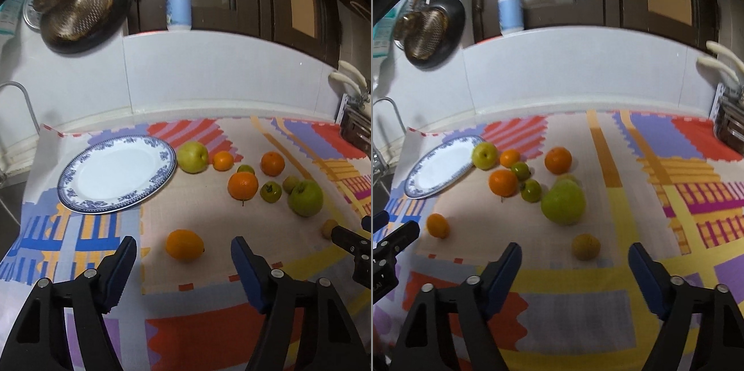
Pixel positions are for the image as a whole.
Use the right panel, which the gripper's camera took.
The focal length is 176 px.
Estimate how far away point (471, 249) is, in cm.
17.7
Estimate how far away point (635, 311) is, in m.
0.130
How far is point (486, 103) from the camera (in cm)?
38.5
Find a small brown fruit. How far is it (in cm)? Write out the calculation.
Pixel: (585, 246)
Edge pixels: (571, 247), (600, 247)
Apparent size = 600 - 571 = 29 px
Physical size ≈ 2.9 cm
Distance from the camera = focal length × physical size / apparent size = 176 × 2.9 / 29 = 17.6 cm
